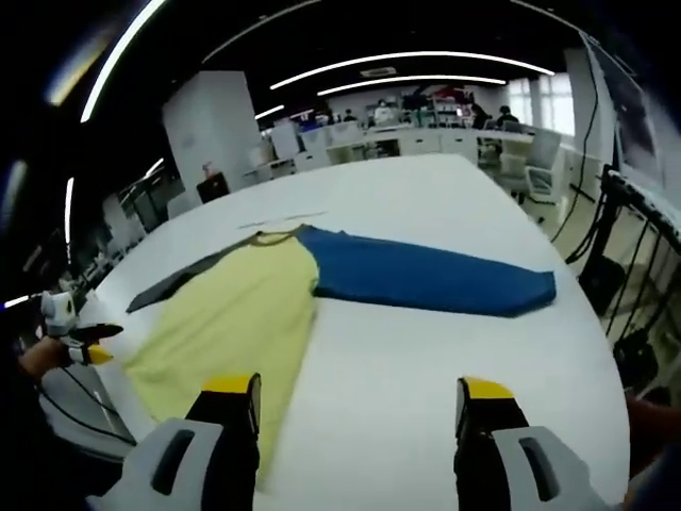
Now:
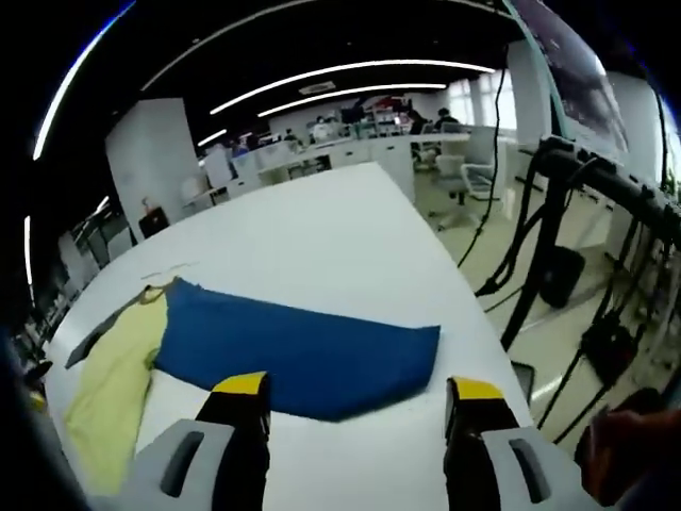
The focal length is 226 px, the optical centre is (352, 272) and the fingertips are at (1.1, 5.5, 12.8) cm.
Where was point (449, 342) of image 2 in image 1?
[558, 284]
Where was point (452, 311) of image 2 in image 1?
[556, 266]
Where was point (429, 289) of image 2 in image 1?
[535, 251]
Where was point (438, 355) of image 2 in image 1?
[552, 288]
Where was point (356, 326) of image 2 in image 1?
[486, 264]
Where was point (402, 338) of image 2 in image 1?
[524, 275]
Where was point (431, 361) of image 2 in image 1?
[549, 290]
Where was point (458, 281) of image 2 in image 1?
[553, 250]
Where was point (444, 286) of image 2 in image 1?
[544, 252]
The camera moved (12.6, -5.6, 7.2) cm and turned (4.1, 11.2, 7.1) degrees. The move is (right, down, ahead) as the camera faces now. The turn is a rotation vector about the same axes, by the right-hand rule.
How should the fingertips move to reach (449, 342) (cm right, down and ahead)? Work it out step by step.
Same point in image 1: (558, 284)
Lens distortion: too large to triangulate
Estimated depth ≈ 16.0 cm
Right of the camera ≈ 7.6 cm
Down from the camera ≈ 5.5 cm
Offset = (right, down, depth) - fingertips = (7.6, 5.5, 16.0) - (1.1, 5.5, 12.8) = (6.5, 0.0, 3.2) cm
Between the fingers? no
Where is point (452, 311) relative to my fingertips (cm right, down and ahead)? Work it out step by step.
Same point in image 1: (556, 266)
Lens distortion: too large to triangulate
Estimated depth ≈ 18.9 cm
Right of the camera ≈ 9.1 cm
Down from the camera ≈ 3.5 cm
Offset = (right, down, depth) - fingertips = (9.1, 3.5, 18.9) - (1.1, 5.5, 12.8) = (8.0, -2.0, 6.1) cm
Between the fingers? no
